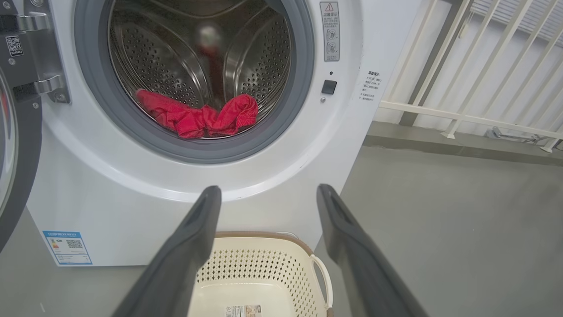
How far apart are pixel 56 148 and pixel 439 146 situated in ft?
5.802

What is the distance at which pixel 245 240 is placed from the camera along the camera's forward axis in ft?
1.756

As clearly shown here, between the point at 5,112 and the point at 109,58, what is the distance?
158mm

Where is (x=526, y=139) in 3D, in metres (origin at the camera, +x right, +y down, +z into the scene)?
(1.636, -0.125, 1.650)

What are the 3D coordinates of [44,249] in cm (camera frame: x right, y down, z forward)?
(-51.9, 19.8, 47.7)

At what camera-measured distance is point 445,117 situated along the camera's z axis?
149.8cm

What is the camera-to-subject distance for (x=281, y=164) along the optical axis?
0.479 m

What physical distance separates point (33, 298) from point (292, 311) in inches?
20.39

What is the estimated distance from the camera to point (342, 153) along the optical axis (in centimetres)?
46.6

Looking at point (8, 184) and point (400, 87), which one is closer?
point (8, 184)

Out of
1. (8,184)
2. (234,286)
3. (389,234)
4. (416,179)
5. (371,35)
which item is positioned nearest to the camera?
(8,184)

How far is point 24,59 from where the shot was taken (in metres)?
0.251

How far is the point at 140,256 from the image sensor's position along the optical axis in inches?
19.76

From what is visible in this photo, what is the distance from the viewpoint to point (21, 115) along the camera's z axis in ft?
0.813

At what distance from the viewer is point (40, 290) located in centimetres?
41.5

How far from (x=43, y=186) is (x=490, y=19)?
183.2 centimetres

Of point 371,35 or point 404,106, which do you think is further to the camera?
point 404,106

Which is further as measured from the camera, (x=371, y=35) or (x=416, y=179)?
(x=416, y=179)

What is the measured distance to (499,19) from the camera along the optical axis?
1251mm

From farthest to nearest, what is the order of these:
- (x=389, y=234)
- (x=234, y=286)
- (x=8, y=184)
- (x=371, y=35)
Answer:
(x=389, y=234), (x=234, y=286), (x=371, y=35), (x=8, y=184)

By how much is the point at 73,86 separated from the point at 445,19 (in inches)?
63.02

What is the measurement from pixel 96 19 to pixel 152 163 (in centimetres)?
23.1

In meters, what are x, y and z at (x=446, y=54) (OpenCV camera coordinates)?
(0.888, -0.563, 1.357)
